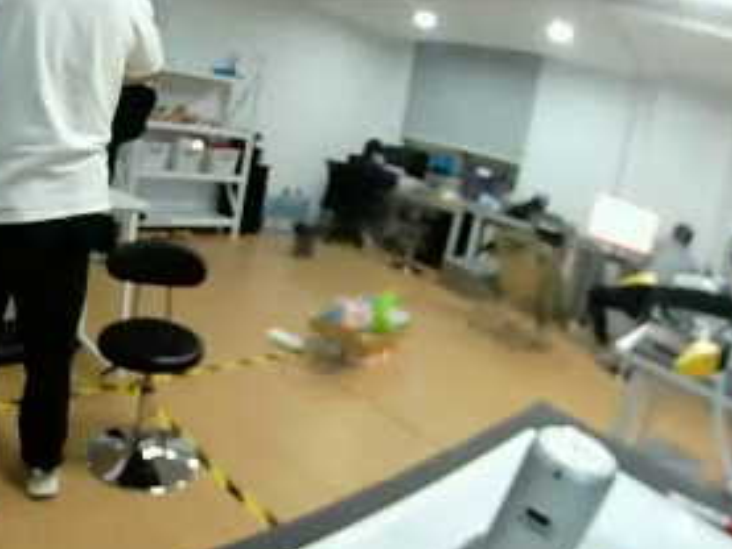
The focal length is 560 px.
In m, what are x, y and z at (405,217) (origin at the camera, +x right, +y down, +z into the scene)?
(0.416, -0.586, 5.765)

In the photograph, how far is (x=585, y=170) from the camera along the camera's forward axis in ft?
16.17

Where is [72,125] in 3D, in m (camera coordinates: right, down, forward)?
(-0.626, -0.345, 1.078)

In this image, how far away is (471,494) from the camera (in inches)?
21.30

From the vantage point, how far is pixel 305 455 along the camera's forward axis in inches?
76.31

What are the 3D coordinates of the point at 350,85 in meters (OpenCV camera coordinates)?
(-0.118, -2.025, 5.776)

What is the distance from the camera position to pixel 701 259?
13.860 ft

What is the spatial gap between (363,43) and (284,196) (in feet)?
6.26

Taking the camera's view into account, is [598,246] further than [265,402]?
Yes

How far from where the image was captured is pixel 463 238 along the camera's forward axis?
5488 millimetres

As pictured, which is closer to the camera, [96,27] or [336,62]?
[96,27]

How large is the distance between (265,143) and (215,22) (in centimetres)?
131.7

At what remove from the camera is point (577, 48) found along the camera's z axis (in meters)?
4.65

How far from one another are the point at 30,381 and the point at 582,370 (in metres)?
3.48

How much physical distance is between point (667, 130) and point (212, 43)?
4130mm

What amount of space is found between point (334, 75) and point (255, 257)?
7.513 ft

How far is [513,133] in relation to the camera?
539.1cm

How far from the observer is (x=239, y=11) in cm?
472.2

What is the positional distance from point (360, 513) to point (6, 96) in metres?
1.07

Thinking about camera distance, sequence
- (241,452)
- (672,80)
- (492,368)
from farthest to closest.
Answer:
(672,80), (492,368), (241,452)

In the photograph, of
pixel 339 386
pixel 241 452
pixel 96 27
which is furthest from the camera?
pixel 339 386

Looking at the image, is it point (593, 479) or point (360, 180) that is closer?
point (593, 479)

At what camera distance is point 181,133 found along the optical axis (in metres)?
4.64
